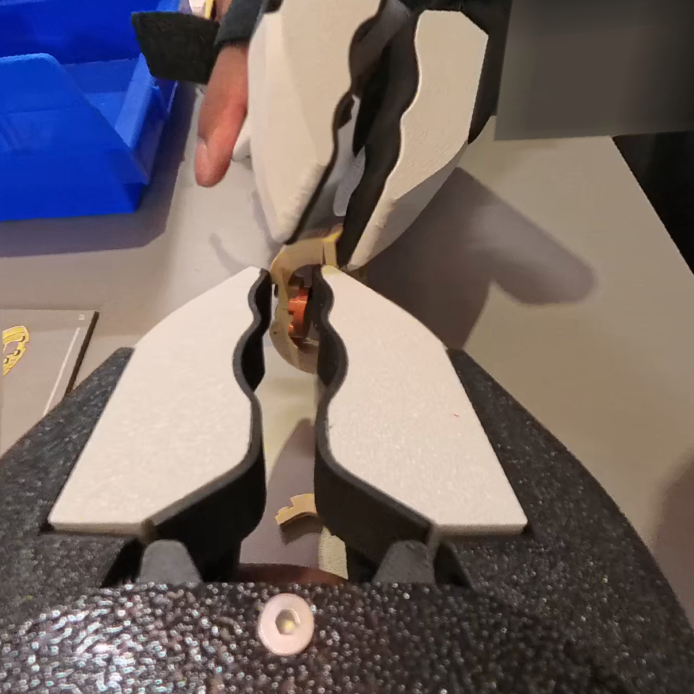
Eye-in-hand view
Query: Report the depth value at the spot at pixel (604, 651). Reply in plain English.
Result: The spot at pixel (604, 651) sits about 5.7 cm away.
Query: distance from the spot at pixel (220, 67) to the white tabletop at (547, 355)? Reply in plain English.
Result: Around 17.9 cm, point to point.
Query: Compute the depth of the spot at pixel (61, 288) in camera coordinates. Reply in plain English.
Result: 23.6 cm.
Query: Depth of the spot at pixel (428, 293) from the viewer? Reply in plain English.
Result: The camera is 23.8 cm from the spot at pixel (428, 293).
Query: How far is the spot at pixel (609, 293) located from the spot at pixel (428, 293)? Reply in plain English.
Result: It comes to 8.5 cm.
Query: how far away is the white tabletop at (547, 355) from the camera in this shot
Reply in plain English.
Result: Approximately 22.2 cm.
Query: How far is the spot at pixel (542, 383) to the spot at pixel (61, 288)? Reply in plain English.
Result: My estimate is 24.7 cm.
